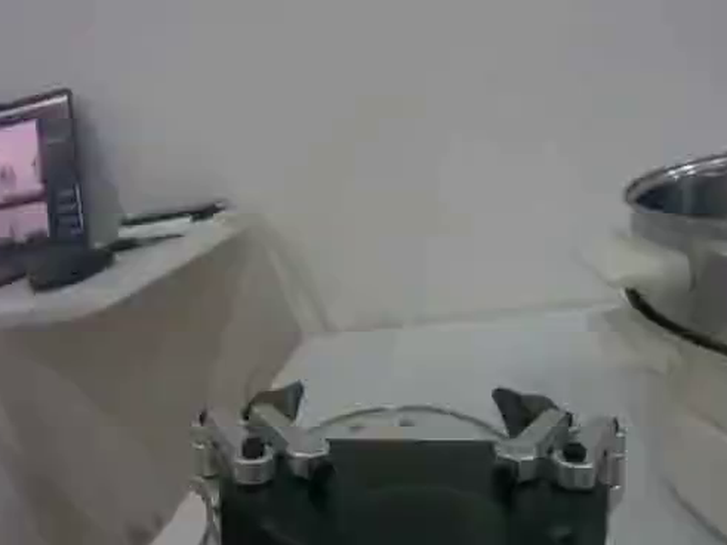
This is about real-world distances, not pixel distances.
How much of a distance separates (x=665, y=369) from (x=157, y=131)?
762 millimetres

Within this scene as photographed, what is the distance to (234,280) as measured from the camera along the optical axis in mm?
833

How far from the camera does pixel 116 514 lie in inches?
42.41

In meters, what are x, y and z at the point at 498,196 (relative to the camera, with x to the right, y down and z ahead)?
(0.193, -0.109, 0.694)

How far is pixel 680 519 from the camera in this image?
1.111 feet

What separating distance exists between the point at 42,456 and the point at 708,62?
4.542ft

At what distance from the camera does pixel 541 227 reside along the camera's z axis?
69.2cm

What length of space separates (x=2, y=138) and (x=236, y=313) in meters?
0.48

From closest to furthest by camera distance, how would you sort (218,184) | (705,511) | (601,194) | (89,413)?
(705,511), (601,194), (218,184), (89,413)

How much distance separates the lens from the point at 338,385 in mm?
652

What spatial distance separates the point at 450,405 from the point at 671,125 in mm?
454

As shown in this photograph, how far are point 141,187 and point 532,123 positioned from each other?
2.044 feet

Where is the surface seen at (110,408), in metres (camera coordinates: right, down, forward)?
(-0.505, 0.271, 0.983)

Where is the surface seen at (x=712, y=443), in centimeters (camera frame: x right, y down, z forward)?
(22.2, 10.9, 30.2)

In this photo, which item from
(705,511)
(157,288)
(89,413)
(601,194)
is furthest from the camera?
(89,413)

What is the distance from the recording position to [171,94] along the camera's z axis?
29.86 inches

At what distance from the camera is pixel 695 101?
23.38 inches

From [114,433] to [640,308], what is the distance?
101.1cm

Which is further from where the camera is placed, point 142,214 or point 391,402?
point 142,214

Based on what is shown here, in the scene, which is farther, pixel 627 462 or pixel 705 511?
pixel 627 462

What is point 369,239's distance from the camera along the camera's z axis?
2.488 feet

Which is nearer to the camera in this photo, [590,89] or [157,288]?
[590,89]

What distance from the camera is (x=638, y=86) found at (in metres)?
0.61
